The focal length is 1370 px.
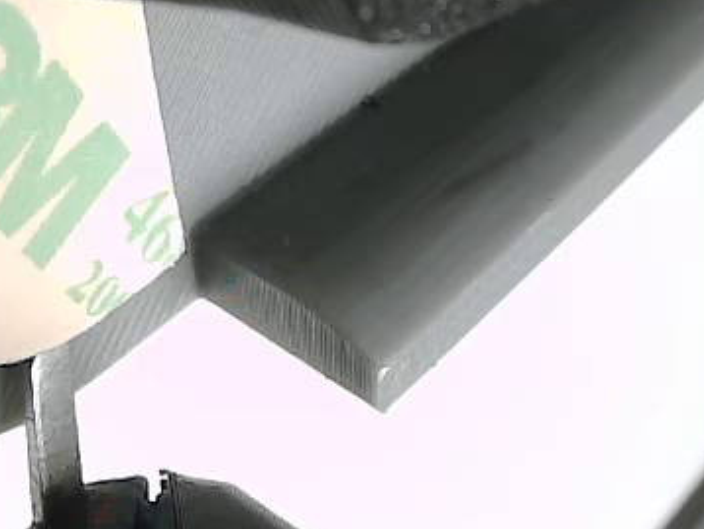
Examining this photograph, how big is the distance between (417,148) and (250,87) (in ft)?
0.064

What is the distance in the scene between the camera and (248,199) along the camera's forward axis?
0.408 feet

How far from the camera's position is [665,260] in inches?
16.36

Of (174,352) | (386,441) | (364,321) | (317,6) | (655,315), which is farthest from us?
(655,315)

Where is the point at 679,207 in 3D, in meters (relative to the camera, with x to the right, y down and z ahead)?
(0.100, -0.017, 0.403)

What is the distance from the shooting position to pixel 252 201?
0.124 meters

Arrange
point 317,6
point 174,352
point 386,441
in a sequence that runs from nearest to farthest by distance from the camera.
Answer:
point 317,6 → point 174,352 → point 386,441

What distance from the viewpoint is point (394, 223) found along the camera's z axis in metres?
0.123

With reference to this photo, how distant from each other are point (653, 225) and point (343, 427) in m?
0.144

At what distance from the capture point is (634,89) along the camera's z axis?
13.9 cm

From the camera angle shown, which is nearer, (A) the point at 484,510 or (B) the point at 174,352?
(B) the point at 174,352

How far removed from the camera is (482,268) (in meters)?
0.122

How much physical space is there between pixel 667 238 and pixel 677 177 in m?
0.026

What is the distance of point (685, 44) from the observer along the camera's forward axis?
14.5 centimetres

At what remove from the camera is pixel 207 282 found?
12.4 cm

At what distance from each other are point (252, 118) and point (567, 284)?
0.798ft

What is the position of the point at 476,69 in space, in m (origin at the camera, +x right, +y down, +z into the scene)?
(0.013, -0.020, 0.139)

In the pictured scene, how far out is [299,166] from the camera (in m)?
0.127

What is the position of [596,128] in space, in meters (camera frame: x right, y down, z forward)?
(0.025, -0.014, 0.135)

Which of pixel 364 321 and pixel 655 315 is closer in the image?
pixel 364 321

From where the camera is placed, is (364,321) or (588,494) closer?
(364,321)

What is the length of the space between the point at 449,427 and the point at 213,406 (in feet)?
0.349
